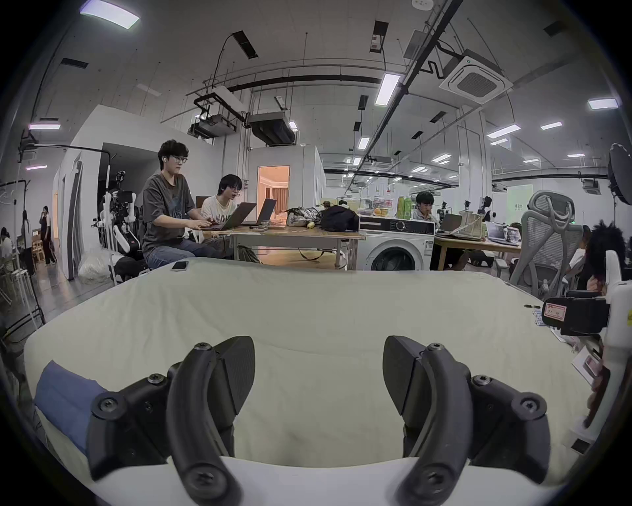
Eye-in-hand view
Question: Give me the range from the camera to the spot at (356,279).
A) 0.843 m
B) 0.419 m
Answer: A)

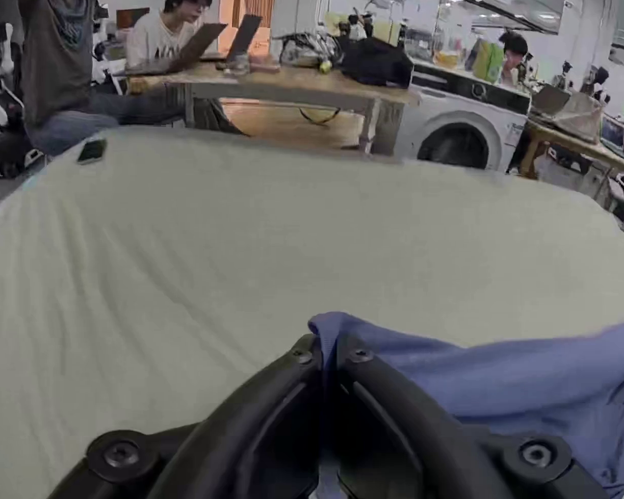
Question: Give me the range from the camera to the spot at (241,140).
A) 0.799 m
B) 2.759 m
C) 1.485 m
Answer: A)

